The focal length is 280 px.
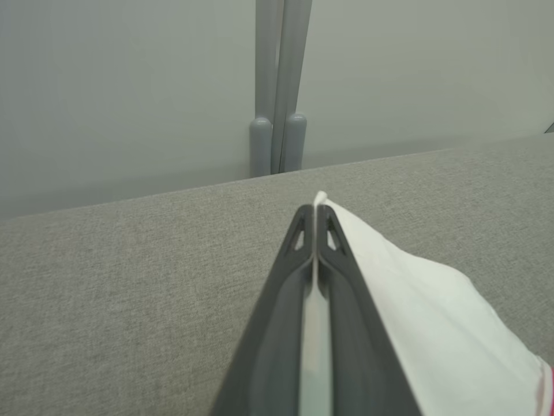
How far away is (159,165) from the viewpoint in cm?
47.1

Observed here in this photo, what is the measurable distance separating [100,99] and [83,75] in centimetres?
3.2

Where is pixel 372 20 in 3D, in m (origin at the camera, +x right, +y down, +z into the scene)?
(0.133, -0.263, 0.369)

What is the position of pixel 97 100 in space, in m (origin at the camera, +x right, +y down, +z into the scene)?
(-0.221, -0.133, 0.360)

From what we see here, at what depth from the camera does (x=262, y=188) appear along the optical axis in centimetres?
24.4

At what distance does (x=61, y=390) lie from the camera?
0.14m

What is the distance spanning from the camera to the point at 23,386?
144 mm

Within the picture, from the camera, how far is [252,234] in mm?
211

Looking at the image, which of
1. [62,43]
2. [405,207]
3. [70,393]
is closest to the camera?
[70,393]

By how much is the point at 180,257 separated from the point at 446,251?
0.20 metres

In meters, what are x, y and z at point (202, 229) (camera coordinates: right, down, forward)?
(-0.054, 0.016, 0.213)

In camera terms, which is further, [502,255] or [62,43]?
[62,43]

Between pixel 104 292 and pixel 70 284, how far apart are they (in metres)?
0.02

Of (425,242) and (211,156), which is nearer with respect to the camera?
(425,242)

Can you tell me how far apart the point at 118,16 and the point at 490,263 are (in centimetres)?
42.5

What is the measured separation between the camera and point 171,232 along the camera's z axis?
0.688ft

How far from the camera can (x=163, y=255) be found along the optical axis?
0.20 m

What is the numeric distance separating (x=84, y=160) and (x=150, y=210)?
28.5cm

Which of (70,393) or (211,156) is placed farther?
(211,156)

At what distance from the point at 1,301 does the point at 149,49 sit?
0.937 feet

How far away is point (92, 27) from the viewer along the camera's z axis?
0.30 metres

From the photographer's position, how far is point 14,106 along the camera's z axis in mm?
342

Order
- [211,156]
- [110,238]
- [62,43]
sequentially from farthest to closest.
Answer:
[211,156] > [62,43] > [110,238]
